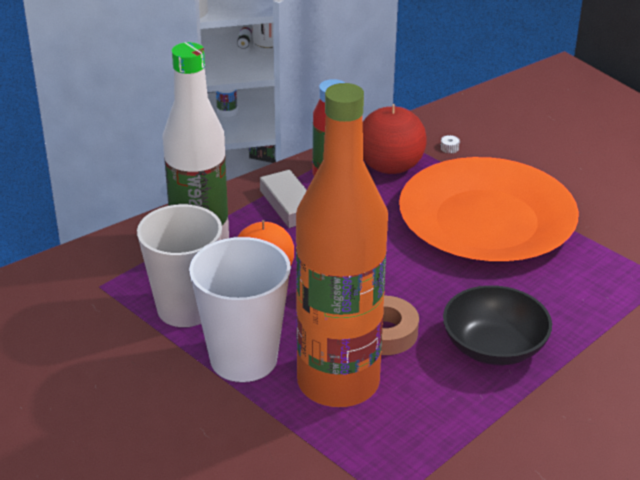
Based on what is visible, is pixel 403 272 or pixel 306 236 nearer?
pixel 306 236

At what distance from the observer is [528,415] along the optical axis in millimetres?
1094

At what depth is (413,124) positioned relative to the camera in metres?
1.359

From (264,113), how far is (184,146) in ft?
4.989

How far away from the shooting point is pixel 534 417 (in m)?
1.092

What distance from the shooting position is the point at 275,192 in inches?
52.39

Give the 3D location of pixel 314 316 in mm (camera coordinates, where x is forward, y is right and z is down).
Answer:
(1045, -5, 65)

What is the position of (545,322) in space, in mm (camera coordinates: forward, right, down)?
(1155, 211, 77)

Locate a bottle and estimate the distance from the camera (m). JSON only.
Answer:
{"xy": [340, 264], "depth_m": 1.002}

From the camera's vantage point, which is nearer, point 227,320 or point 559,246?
point 227,320

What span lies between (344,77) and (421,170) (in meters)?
1.043

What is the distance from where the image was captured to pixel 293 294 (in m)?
1.225

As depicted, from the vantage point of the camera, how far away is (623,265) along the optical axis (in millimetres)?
1265

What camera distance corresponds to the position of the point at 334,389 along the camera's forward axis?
1.087 m

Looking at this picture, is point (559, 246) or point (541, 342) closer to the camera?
point (541, 342)

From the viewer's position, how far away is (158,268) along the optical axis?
113.5 cm

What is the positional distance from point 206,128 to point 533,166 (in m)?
0.424

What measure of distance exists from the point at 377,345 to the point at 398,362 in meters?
0.073
